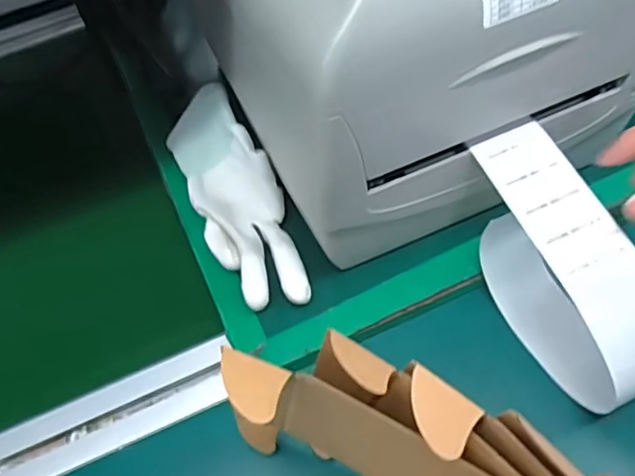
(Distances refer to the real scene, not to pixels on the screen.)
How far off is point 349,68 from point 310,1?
35 millimetres

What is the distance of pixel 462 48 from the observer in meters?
0.262

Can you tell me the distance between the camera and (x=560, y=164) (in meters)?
0.304

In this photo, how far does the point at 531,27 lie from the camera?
269 millimetres

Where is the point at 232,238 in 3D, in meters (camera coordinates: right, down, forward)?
(-0.053, 0.000, 0.346)

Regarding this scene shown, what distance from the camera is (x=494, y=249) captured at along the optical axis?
0.325 m

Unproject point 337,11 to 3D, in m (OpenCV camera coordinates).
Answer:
(0.008, -0.093, 0.232)

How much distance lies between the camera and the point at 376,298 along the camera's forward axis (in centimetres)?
35.3

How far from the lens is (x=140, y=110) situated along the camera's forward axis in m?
0.448

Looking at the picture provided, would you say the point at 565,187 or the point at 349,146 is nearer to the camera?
the point at 349,146

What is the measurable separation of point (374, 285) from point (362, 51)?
16.3 centimetres

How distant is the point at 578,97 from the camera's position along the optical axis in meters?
0.328

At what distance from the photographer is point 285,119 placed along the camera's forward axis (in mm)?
293

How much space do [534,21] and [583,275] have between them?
0.404 ft

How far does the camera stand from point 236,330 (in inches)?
13.29

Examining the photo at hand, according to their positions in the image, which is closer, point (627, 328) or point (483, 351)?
point (627, 328)

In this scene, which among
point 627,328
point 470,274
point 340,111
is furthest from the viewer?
point 470,274

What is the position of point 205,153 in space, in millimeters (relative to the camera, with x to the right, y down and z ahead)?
(-79, -60, 389)

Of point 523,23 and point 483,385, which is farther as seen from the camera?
point 483,385

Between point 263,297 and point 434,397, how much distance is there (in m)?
0.179

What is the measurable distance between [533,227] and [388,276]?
0.100 meters

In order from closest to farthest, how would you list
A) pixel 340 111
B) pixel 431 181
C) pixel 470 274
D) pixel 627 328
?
pixel 340 111 < pixel 627 328 < pixel 431 181 < pixel 470 274

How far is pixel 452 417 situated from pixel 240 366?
6.7 centimetres
